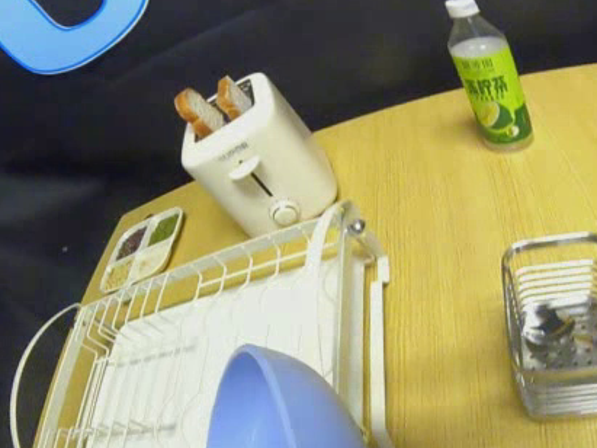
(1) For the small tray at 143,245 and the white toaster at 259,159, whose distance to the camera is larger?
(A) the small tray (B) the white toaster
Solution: A
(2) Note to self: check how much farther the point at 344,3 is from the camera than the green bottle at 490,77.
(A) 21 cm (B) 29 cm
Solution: A
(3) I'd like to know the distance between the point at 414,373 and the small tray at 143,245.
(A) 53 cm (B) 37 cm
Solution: A
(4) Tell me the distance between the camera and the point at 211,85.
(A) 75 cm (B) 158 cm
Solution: A
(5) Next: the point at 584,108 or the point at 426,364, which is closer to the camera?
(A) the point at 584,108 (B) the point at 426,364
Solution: B
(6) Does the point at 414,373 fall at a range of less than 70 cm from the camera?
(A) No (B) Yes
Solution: B
